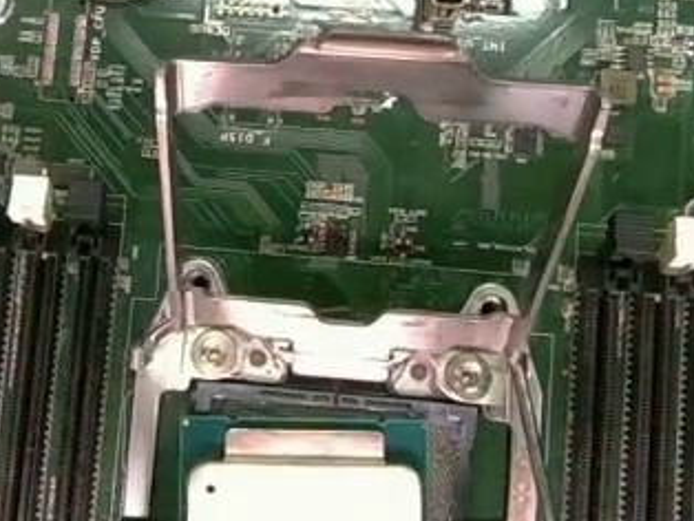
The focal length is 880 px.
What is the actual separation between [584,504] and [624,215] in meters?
0.054

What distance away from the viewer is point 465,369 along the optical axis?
0.540 ft

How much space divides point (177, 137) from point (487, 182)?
6.0cm

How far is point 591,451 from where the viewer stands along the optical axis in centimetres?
16.9

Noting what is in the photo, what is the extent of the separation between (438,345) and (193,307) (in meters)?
0.046

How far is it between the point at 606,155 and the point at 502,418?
5.4cm

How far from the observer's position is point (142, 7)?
16.8cm

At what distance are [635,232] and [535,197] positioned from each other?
0.075ft

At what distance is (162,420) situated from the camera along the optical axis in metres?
0.165

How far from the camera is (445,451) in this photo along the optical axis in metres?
0.166

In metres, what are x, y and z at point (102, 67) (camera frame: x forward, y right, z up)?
(0.167, -0.048, 0.038)

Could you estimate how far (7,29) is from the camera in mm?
166

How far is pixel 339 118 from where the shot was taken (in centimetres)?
16.8

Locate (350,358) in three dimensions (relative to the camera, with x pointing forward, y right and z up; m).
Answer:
(0.163, 0.000, -0.018)

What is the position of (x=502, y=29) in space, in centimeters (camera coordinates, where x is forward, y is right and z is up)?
(17.2, 3.0, 4.5)

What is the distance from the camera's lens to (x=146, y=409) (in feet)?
0.541

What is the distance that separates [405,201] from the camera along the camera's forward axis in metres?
0.170

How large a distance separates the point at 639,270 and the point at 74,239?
0.327ft
